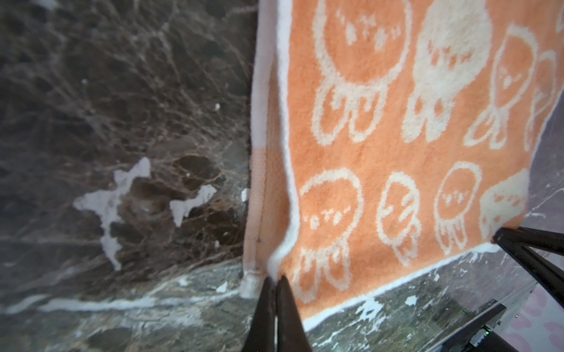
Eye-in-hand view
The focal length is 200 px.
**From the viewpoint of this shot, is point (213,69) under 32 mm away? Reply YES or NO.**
NO

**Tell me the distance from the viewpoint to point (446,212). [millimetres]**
148

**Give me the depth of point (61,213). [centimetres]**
6.6

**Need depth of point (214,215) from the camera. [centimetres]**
8.8

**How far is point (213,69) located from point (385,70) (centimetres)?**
7.4

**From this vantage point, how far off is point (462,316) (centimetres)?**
32.7

